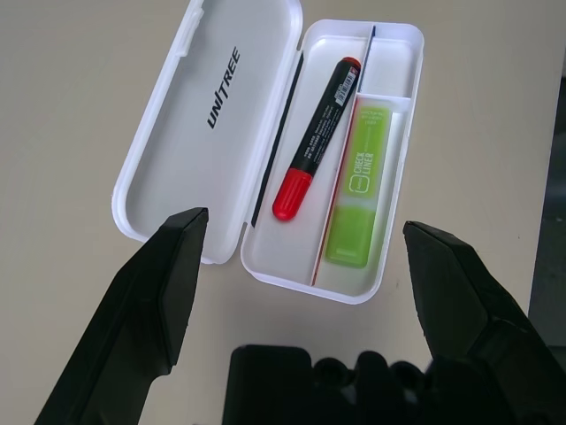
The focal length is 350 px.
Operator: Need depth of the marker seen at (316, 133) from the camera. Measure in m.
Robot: Approx. 0.233 m
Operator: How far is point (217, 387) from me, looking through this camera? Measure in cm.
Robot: Approx. 20.8 cm
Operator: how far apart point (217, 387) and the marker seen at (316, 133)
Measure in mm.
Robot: Approx. 171 mm
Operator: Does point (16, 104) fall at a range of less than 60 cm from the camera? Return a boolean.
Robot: True
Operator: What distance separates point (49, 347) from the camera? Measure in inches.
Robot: Approx. 9.4 in
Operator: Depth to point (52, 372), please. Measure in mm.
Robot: Approx. 233 mm
